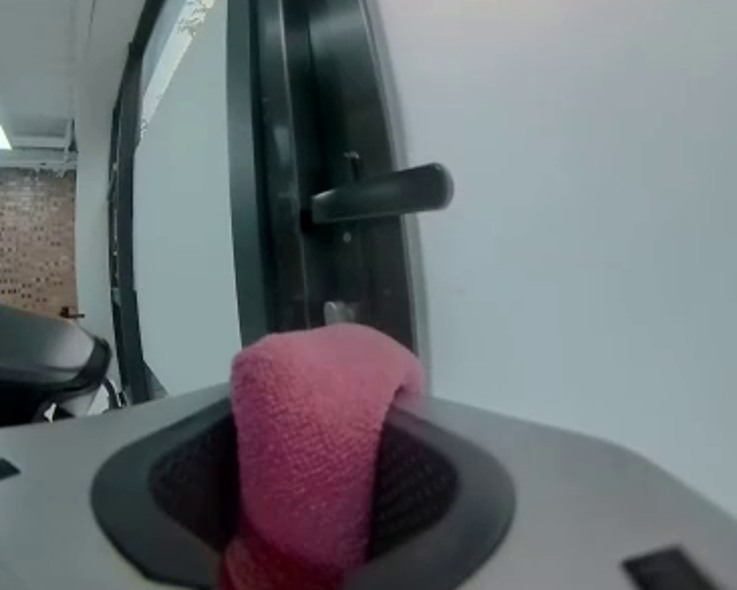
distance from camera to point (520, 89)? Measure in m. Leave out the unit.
0.17
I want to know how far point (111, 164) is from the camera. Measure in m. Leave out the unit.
1.65
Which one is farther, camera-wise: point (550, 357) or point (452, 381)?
point (452, 381)
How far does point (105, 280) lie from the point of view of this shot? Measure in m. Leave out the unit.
1.78
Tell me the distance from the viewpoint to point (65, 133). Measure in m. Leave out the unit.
1.79
